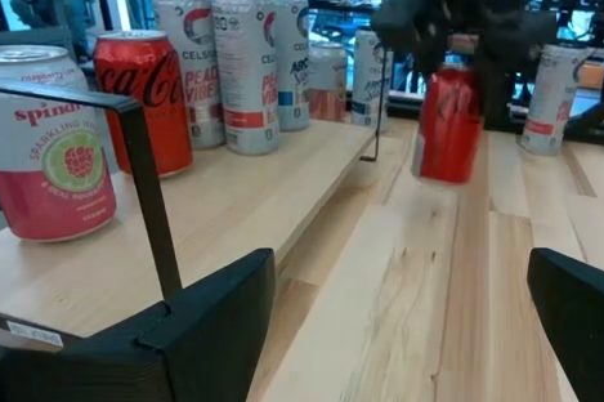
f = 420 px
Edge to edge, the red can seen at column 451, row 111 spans 5.9 cm.
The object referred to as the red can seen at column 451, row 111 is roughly 11.1 cm long.
